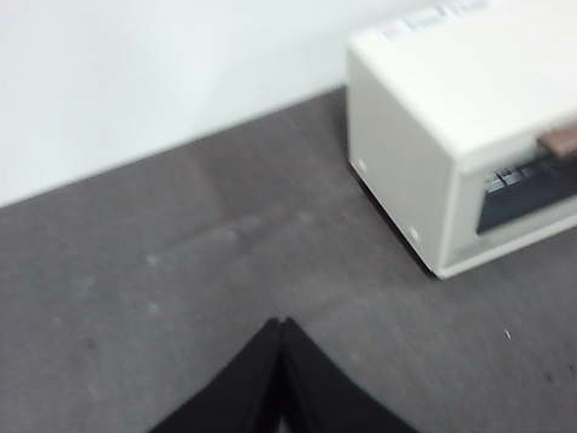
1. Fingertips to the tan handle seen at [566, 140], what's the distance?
about 43.3 cm
